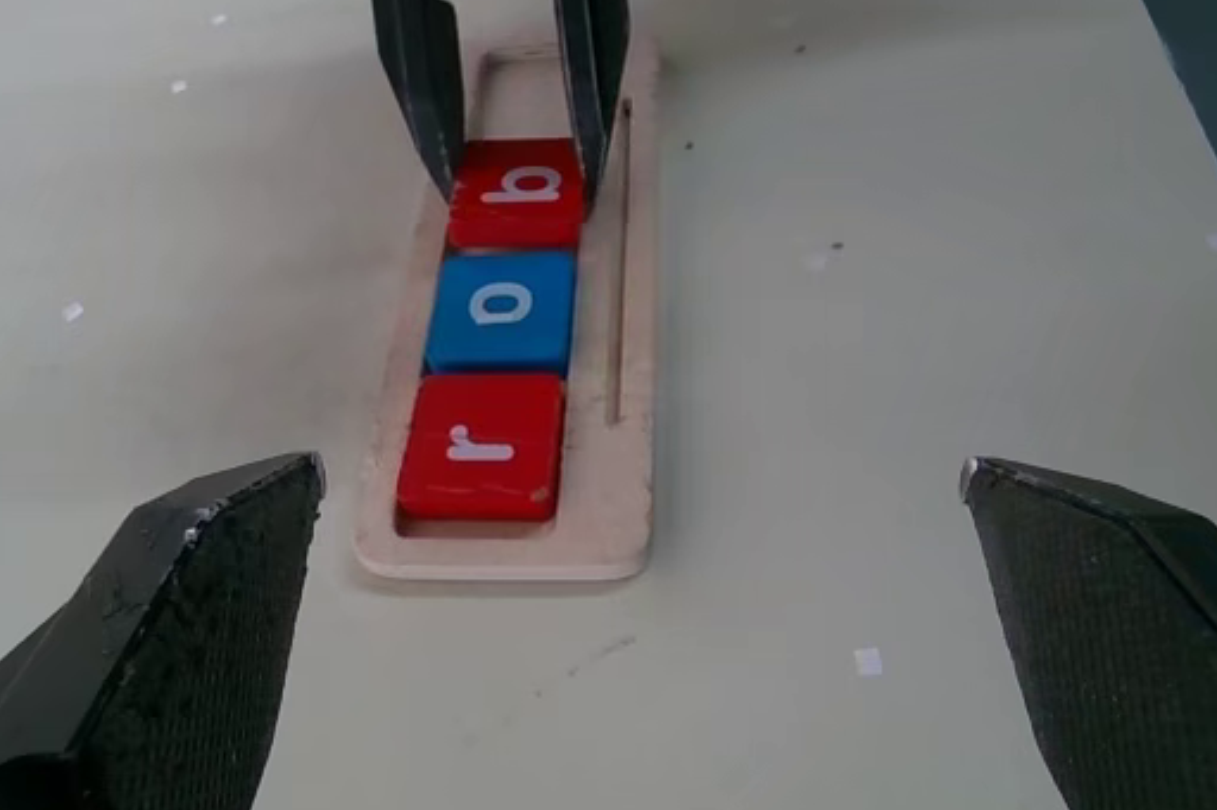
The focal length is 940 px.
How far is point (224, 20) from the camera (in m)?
0.288
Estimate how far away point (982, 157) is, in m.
0.221
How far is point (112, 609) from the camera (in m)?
0.065
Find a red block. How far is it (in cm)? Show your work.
Location: (488, 431)
Opposite edges: (410, 445), (560, 449)
Span in pixels = √((560 - 410)² + (449 - 445)²) = 150 px
Real span ≈ 2.9 cm
Depth = focal length × real span / span in pixels = 940 × 2.9 / 150 = 18.2 cm
